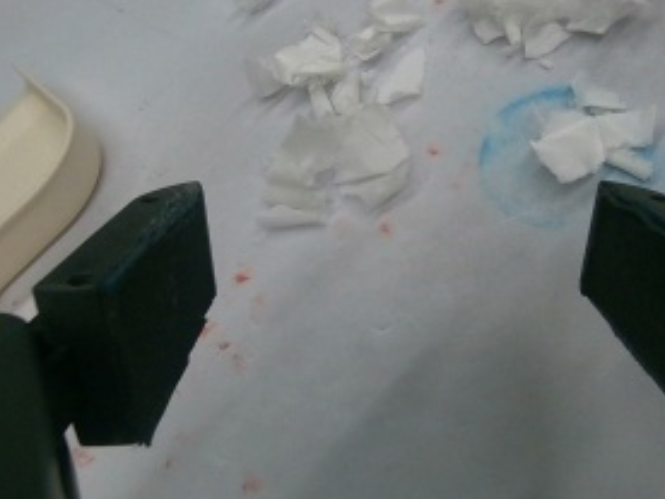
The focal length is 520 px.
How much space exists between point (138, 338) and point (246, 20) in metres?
0.188

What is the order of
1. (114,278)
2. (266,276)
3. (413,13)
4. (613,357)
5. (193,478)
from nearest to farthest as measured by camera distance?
(114,278)
(613,357)
(193,478)
(266,276)
(413,13)

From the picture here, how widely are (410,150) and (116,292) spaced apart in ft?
0.354

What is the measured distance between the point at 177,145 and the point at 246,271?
0.071 metres

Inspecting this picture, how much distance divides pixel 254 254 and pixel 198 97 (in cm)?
8.6

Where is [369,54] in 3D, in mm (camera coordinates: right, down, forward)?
(14, -70, 188)

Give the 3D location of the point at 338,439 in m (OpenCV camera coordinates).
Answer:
(0.002, 0.045, 0.125)

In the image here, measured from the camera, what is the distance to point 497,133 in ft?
0.498

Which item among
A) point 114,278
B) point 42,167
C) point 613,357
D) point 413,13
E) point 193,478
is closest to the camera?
point 114,278

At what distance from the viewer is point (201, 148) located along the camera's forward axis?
0.197 metres

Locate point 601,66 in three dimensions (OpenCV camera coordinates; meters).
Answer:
(0.081, -0.055, 0.150)

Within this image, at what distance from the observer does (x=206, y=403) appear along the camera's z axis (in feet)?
0.469

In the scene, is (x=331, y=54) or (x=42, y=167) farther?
(x=42, y=167)

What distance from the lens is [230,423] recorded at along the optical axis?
13.7 cm

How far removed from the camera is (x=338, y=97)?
18.3 centimetres

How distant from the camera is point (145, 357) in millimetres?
83

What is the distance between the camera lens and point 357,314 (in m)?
0.140

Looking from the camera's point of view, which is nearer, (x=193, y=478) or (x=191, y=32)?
(x=193, y=478)

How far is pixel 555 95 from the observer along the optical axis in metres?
0.151

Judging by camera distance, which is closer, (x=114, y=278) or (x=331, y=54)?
(x=114, y=278)

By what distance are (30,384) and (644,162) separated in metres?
0.138

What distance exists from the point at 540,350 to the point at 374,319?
0.138ft

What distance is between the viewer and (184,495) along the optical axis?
0.433ft
